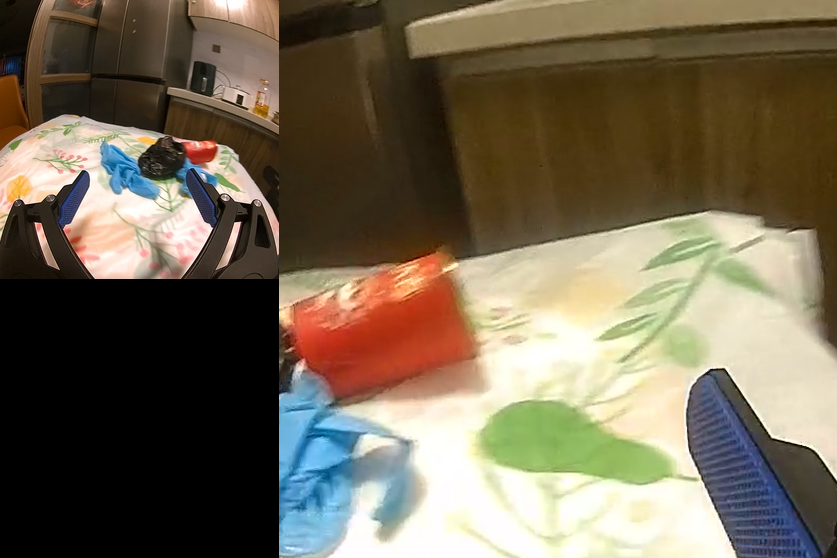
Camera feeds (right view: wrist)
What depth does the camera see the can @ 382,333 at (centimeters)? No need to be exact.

about 30 centimeters

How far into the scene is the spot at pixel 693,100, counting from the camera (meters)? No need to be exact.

about 0.81 meters

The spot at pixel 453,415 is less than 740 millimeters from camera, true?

yep

